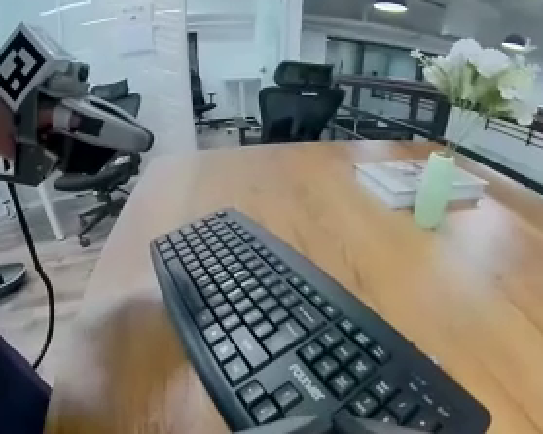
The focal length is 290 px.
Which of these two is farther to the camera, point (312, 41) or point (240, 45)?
point (312, 41)

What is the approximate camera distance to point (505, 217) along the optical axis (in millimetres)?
500

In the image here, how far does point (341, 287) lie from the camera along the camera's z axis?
28.3 centimetres

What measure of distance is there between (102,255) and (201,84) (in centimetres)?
509.3

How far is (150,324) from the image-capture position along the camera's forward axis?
314mm

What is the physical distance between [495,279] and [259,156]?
2.207 feet

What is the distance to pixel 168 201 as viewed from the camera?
612 mm

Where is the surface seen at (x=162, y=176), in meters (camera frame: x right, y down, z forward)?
(-0.276, -0.107, 0.759)

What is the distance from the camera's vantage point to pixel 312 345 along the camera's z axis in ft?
0.74

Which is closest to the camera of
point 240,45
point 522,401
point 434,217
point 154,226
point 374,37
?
point 522,401

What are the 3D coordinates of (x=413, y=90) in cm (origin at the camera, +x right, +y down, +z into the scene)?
(67.0, -65.4, 132.1)

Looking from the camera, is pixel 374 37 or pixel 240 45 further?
pixel 374 37

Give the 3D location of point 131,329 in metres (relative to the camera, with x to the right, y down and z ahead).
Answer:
(-0.161, 0.119, 0.308)

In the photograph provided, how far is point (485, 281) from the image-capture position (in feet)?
1.08

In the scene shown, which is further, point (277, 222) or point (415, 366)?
point (277, 222)

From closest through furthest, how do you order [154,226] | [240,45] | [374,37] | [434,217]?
[434,217], [154,226], [240,45], [374,37]

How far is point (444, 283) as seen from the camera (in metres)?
0.33

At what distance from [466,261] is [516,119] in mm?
231

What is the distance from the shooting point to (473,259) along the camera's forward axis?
14.76 inches

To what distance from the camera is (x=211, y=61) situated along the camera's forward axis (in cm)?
475.3

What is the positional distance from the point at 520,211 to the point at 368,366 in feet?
2.00

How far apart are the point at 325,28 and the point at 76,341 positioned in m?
6.32

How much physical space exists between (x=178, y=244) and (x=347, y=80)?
196.1 centimetres
